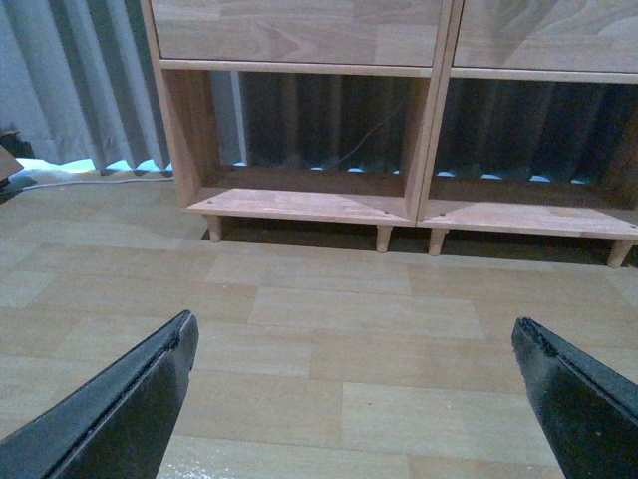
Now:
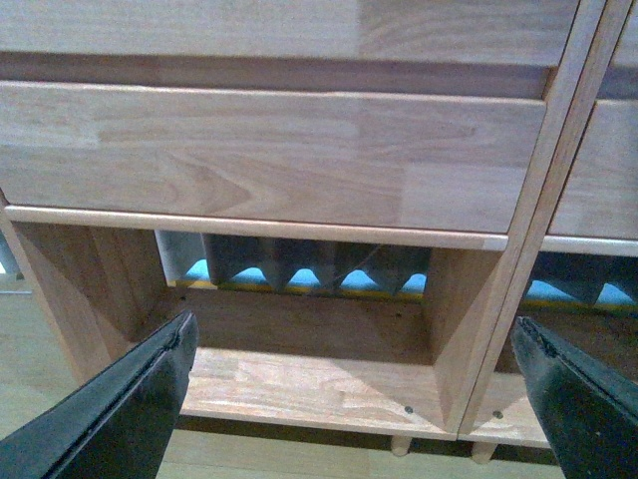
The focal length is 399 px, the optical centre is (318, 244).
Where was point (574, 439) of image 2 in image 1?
on the gripper
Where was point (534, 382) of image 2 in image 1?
on the gripper
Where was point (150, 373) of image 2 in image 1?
on the gripper
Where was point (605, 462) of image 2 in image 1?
on the gripper
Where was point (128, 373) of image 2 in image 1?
on the gripper
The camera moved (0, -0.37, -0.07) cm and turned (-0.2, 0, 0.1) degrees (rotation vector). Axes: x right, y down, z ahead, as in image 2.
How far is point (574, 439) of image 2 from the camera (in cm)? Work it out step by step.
Match in image 1: it moves with the camera, so can't triangulate
Depth by eye ≈ 8.1 cm
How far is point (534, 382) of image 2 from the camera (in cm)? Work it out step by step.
Match in image 1: it moves with the camera, so can't triangulate
Depth by eye ≈ 9.2 cm
